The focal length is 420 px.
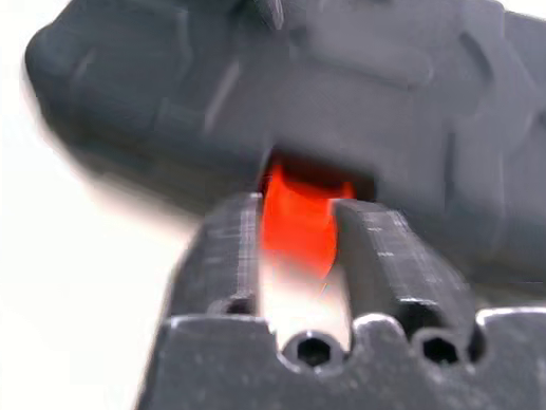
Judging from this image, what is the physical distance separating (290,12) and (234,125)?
0.061 metres

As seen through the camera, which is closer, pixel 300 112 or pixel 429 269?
pixel 429 269

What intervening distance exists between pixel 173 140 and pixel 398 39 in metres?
0.102

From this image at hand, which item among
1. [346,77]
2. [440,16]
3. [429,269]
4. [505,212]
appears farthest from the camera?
[440,16]

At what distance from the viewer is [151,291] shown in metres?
0.173

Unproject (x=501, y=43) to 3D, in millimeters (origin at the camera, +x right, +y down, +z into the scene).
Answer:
(97, -68, 176)

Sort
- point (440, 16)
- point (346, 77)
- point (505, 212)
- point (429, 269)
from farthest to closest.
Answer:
point (440, 16)
point (346, 77)
point (505, 212)
point (429, 269)

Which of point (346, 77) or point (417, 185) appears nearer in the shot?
point (417, 185)

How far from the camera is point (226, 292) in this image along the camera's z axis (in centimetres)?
7.0

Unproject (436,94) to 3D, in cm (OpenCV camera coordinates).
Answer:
(6.2, -4.2, 15.9)

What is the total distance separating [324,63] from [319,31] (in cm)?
1.9

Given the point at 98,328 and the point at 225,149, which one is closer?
the point at 225,149

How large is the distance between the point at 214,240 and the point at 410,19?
148mm

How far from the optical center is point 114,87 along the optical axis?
0.147m

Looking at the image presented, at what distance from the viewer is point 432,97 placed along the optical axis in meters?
0.158

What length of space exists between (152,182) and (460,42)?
0.140 meters

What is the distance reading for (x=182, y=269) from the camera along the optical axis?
0.078m

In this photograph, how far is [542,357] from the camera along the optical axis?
0.173 ft

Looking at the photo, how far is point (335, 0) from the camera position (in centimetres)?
18.1

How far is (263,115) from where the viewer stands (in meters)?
0.145

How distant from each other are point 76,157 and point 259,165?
0.279 ft

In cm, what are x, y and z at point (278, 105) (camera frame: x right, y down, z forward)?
(0.2, -3.5, 14.8)

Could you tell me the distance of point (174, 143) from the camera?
5.60 inches
